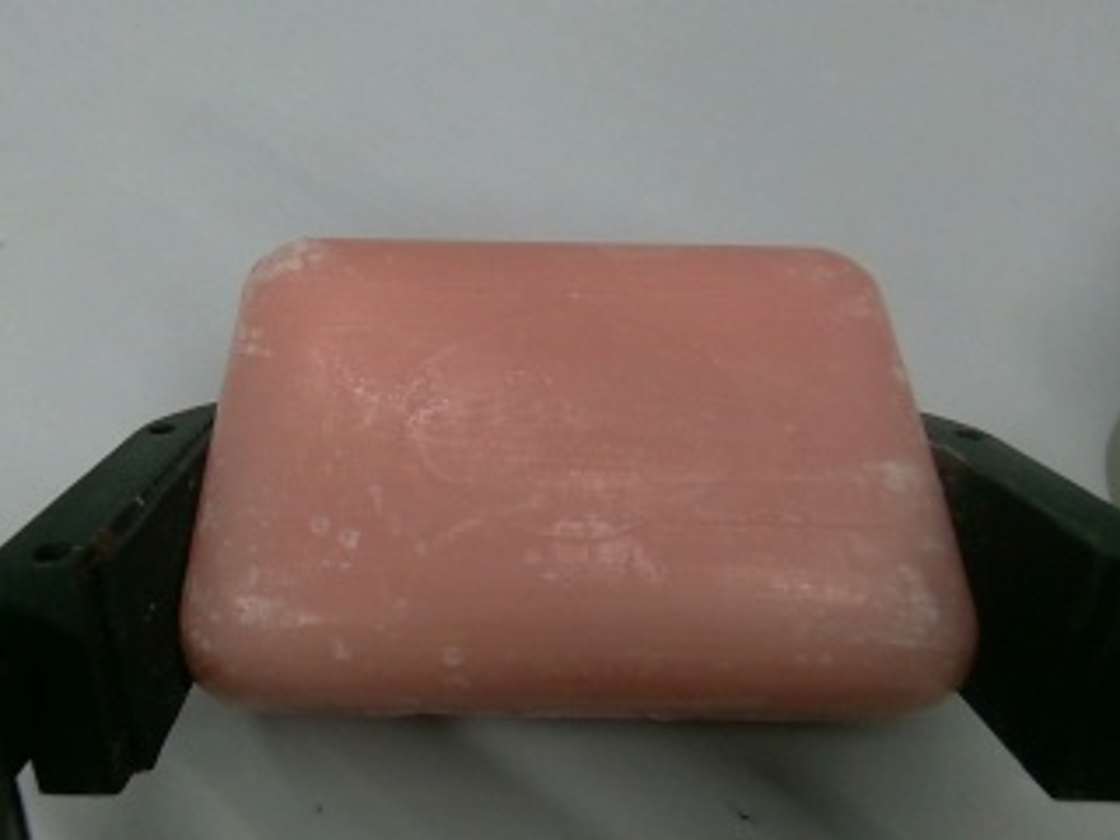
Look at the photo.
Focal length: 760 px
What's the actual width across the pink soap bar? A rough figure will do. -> about 0.05 m
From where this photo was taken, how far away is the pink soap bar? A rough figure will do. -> about 0.07 m
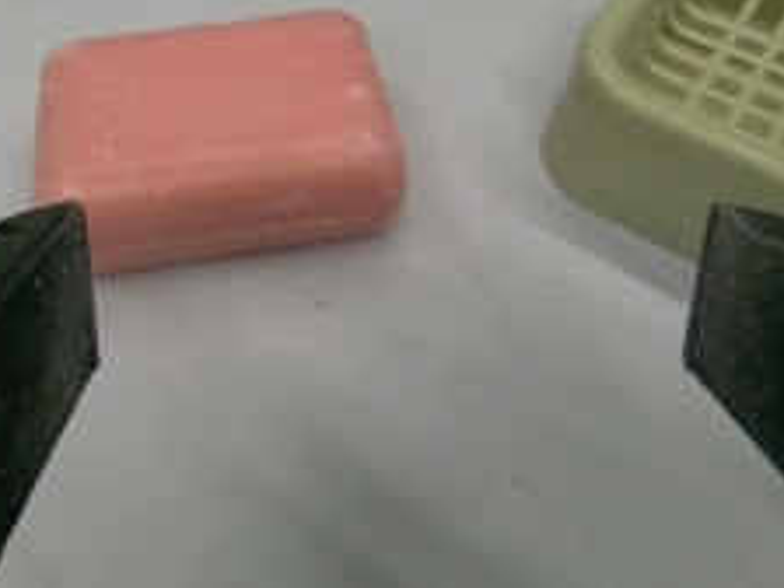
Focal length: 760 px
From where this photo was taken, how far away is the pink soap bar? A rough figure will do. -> about 0.16 m
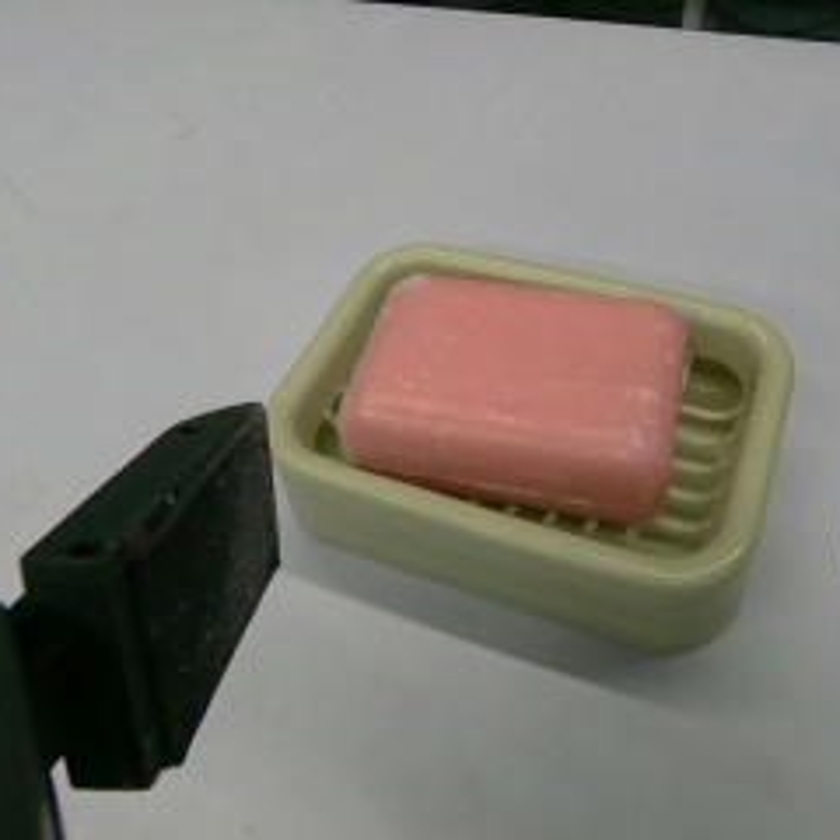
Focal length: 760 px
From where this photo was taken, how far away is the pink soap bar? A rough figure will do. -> about 0.17 m
